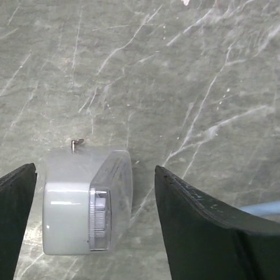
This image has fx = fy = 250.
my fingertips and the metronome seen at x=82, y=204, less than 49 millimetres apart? yes
